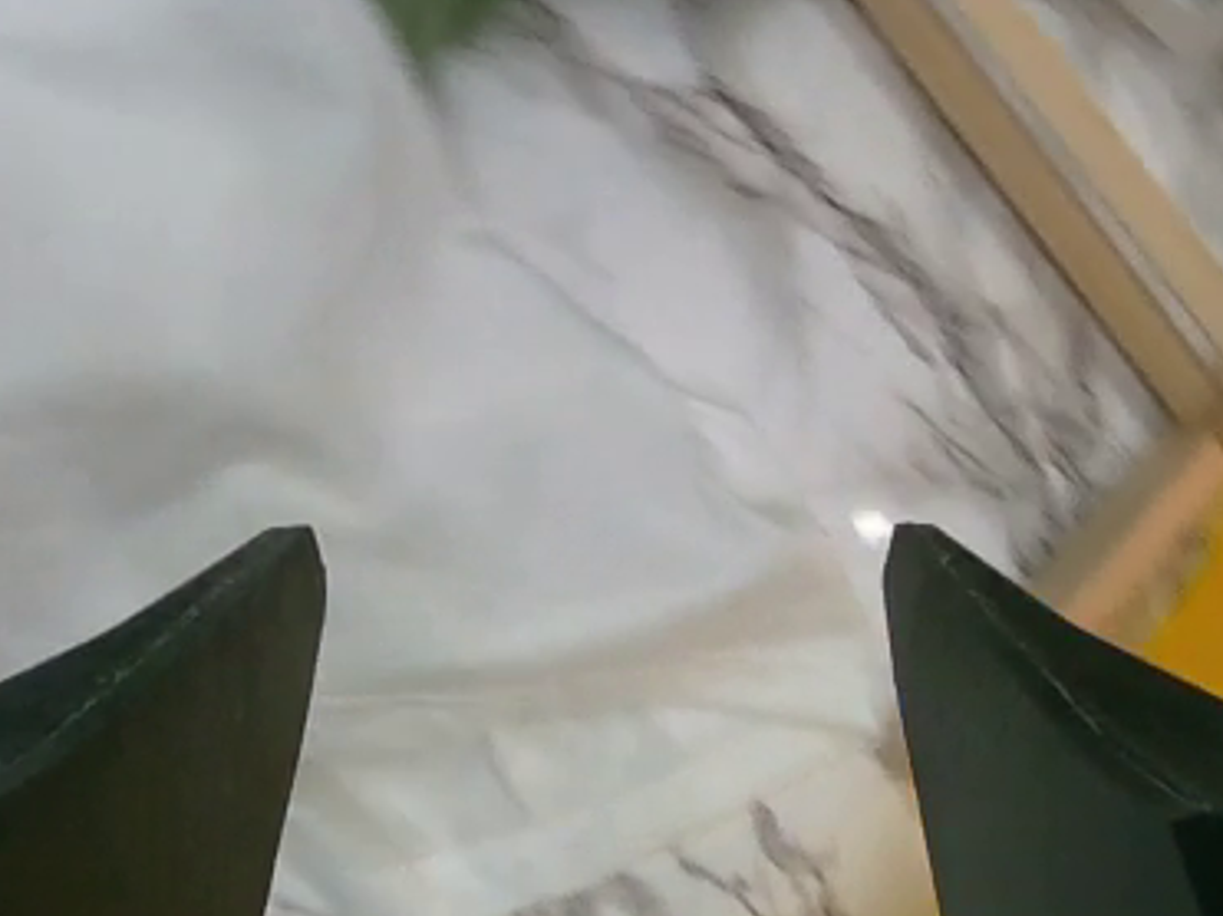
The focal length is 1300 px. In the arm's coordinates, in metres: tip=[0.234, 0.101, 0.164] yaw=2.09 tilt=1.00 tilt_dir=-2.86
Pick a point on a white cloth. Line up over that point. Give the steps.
White cloth: at (37, 255)
Spot straight below the gripper: (424, 536)
Error right in the picture ≈ -0.070 m
Error up in the picture ≈ 0.049 m
Picture right, in the arm's axes = (cos(yaw), sin(yaw)) = (cos(2.09), sin(2.09)) = (-0.496, 0.868)
Picture up, in the arm's axes = (-sin(yaw), cos(yaw)) = (-0.868, -0.496)
Move = error right × picture right + error up × picture up = -0.070 × (-0.496, 0.868) + 0.049 × (-0.868, -0.496) = (-0.008, -0.085) m
Goal = tip + move = (0.234, 0.101) + (-0.008, -0.085) = (0.226, 0.016) m
Length of the move = √((-0.008)² + (-0.085)²) = 0.085 m
Lined up to begin with (within 0.02 m)? 0.085 ≥ 0.02, so no
